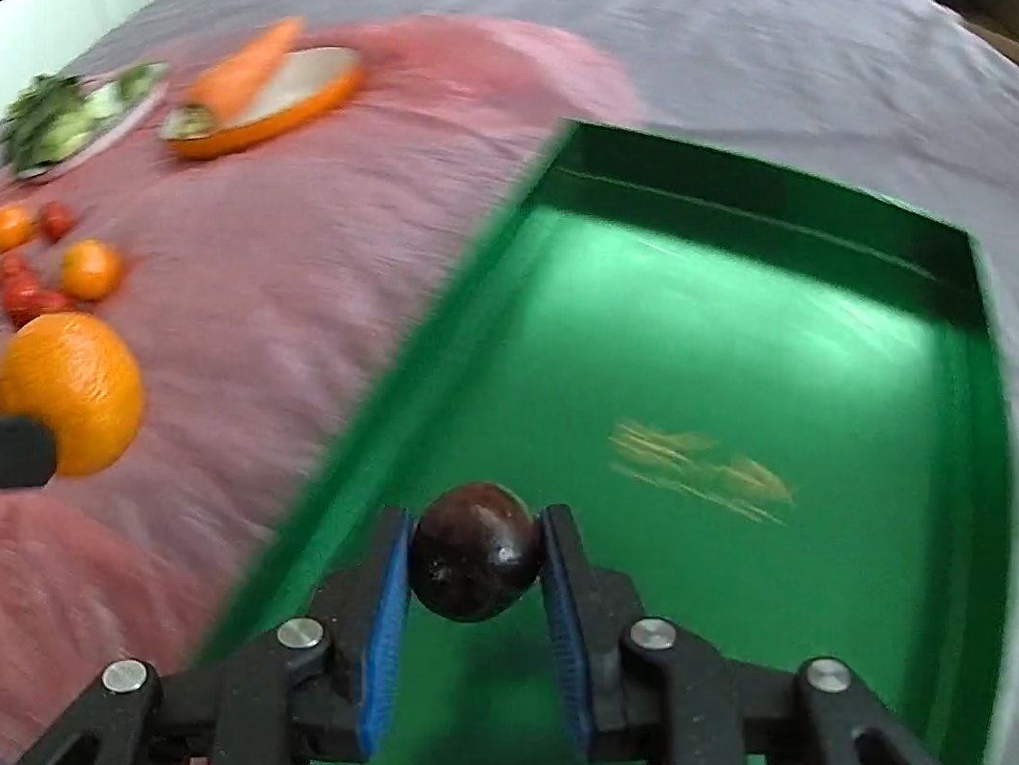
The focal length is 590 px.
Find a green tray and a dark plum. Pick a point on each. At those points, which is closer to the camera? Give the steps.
Green tray: pixel (827, 340), depth ~ 21.1 cm
Dark plum: pixel (475, 562), depth ~ 10.3 cm
Compare the depths: 10.3 < 21.1
Answer: dark plum
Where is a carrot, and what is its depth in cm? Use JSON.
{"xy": [249, 87], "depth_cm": 40.5}
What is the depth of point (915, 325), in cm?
20.9
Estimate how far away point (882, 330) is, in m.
0.211
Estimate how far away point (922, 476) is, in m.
0.168
